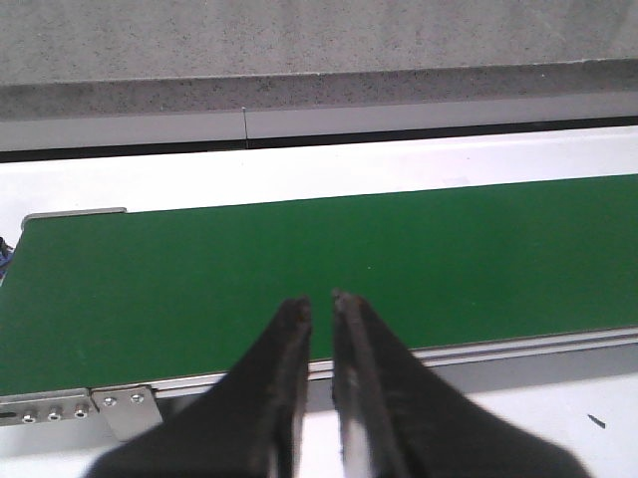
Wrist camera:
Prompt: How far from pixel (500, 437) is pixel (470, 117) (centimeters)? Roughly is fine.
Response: 59

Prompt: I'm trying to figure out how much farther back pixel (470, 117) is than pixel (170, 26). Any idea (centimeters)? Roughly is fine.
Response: 11

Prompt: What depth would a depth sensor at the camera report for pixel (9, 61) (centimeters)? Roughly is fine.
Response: 49

